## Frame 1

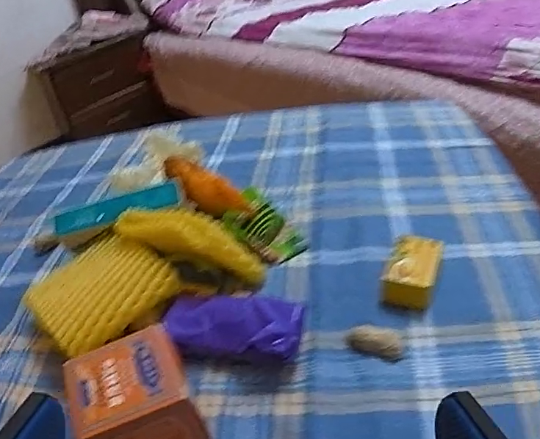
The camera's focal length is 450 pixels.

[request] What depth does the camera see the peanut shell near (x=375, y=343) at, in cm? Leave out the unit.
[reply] 20.8
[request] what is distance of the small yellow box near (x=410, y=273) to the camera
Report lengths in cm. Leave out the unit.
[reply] 23.0
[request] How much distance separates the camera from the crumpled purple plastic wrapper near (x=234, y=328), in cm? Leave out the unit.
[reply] 21.2
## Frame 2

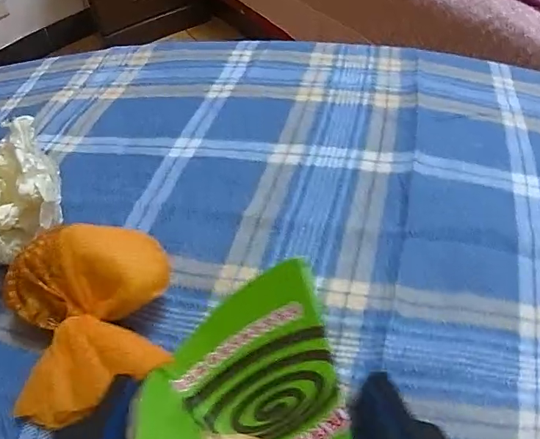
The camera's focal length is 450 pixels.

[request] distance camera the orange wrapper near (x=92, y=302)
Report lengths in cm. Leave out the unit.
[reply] 13.2
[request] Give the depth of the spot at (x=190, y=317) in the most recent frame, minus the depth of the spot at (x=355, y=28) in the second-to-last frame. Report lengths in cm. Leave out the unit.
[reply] -86.9
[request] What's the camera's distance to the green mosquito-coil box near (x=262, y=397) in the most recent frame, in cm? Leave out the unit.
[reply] 11.0
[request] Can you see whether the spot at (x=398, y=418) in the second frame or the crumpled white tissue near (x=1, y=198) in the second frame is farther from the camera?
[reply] crumpled white tissue near (x=1, y=198) in the second frame
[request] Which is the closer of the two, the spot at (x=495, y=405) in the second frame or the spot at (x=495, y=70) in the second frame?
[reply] spot at (x=495, y=405) in the second frame
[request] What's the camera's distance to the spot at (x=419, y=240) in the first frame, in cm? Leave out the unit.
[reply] 24.9
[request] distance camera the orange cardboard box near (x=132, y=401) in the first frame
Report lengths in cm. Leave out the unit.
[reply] 15.5
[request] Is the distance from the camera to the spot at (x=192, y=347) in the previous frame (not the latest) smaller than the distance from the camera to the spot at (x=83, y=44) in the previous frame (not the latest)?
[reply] Yes.
